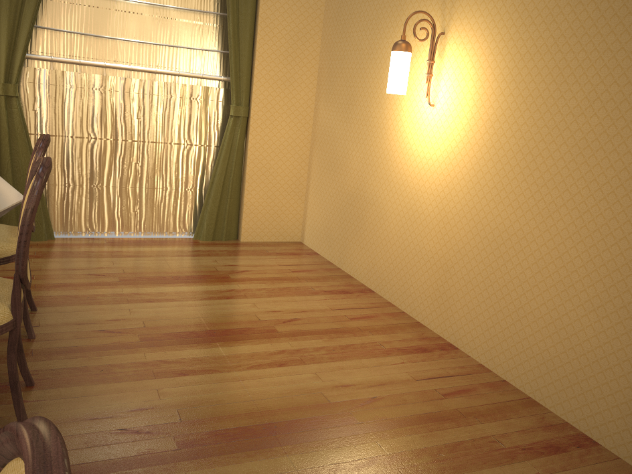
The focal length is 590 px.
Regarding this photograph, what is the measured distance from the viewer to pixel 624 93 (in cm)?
233

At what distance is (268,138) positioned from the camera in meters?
4.93

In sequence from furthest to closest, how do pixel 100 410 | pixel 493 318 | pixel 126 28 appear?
pixel 126 28, pixel 493 318, pixel 100 410

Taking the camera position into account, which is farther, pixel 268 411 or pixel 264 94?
pixel 264 94

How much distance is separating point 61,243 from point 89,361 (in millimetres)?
2049

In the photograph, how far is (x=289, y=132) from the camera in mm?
4993

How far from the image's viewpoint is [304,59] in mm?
4885

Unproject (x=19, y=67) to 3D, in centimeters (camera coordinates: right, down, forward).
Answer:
(-206, -117, 411)

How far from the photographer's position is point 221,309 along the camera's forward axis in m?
3.46

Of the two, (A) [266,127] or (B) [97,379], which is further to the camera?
(A) [266,127]

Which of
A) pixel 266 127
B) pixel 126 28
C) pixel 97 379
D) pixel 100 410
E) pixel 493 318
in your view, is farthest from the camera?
pixel 266 127

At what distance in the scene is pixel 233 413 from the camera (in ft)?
7.78

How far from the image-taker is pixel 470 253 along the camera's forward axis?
317 centimetres

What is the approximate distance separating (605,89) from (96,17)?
360cm

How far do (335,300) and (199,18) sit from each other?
2537 millimetres

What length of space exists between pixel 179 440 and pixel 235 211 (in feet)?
9.94

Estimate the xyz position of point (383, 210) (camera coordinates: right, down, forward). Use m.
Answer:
(0.45, -0.18, 3.99)

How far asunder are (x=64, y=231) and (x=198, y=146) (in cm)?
124

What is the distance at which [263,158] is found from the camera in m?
4.96

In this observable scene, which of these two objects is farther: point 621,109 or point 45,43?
point 45,43

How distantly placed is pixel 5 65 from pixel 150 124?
3.52 feet

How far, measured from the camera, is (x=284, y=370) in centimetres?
278

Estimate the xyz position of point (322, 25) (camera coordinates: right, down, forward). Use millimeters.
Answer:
(52, -1746, 4872)
